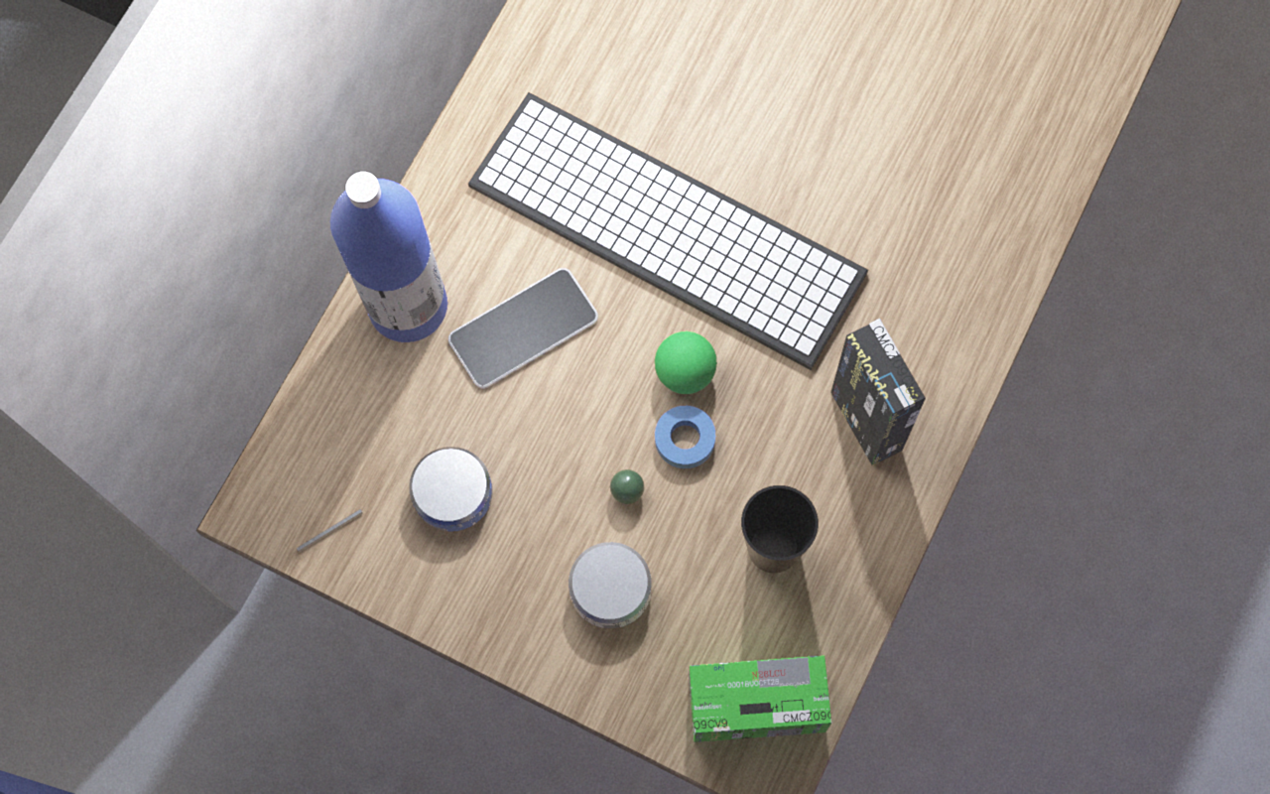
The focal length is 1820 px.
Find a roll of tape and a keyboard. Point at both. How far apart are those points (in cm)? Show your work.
Roll of tape: at (685, 419), depth ≈ 192.9 cm
Keyboard: at (669, 229), depth ≈ 199.8 cm
Difference in the image plane ≈ 20.8 cm
Depth difference = 199.8 - 192.9 = 6.9 cm
Total distance = sqrt(difference in the image plane^2 + depth difference^2) = sqrt(20.8^2 + 6.9^2) = 21.9 cm
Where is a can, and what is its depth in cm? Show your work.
Position in the image: (610, 585)
Opposite edges: (610, 542), (610, 627)
Apparent size = 627 - 542 = 85 px
Actual size ≈ 8.8 cm
Depth = focal length * actual size / apparent size = 1820 * 8.8 / 85 = 188.4 cm
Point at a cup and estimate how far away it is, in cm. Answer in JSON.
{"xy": [778, 527], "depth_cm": 190.7}
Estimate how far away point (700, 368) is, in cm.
190.5
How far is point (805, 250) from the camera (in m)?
1.988
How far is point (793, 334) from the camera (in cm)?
195.8
